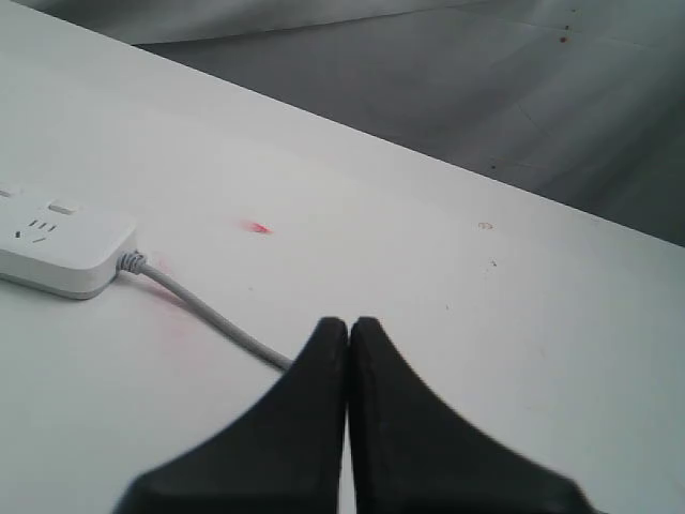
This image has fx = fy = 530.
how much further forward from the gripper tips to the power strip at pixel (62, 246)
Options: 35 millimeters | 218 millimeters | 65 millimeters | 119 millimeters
218 millimeters
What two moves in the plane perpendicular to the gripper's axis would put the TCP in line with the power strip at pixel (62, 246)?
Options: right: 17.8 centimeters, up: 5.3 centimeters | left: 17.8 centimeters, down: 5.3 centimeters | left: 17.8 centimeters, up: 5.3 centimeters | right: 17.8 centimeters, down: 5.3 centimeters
left: 17.8 centimeters, down: 5.3 centimeters
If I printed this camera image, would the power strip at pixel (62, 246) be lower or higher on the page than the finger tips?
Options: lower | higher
higher
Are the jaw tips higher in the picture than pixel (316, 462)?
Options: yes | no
yes
